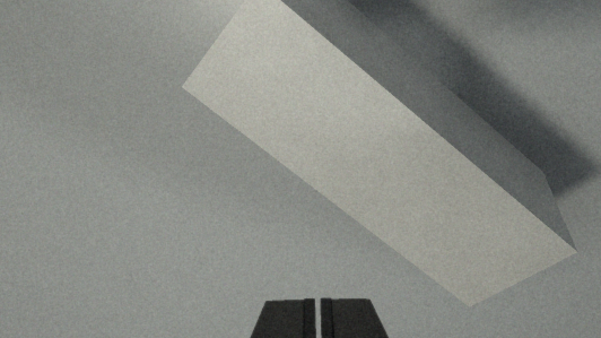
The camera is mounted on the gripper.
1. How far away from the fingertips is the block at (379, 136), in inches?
3.0
